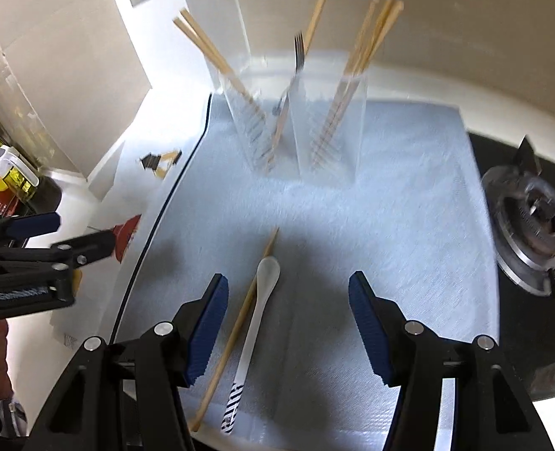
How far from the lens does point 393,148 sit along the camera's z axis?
31.7 cm

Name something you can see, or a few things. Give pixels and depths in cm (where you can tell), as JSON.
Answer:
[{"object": "single wooden chopstick", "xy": [235, 334], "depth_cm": 23.5}, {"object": "grey mat", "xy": [393, 235], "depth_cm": 25.7}, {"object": "gas burner", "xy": [536, 226]}, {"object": "white ceramic spoon", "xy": [263, 289], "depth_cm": 25.2}, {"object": "clear utensil holder", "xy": [296, 130]}]

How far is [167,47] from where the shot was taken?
326 millimetres

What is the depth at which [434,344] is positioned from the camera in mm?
65

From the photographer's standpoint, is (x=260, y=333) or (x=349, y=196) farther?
(x=349, y=196)

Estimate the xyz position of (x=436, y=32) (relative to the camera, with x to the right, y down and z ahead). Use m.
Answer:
(0.262, -0.321, 0.276)

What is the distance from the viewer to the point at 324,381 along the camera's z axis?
0.647ft

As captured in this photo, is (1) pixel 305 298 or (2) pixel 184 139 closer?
(1) pixel 305 298

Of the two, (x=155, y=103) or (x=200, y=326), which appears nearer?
(x=200, y=326)

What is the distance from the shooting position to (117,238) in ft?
1.049

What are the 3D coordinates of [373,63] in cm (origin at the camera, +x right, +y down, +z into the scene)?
(17.4, -29.6, 38.2)

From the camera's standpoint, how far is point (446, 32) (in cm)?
26.7

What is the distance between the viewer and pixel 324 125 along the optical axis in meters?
0.239

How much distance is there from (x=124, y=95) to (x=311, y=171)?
0.363 metres

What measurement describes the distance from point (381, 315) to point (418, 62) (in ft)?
1.522

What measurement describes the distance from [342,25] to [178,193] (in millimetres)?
392

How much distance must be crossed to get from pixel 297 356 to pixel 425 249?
16.5 cm

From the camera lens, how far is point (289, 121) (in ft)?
0.811
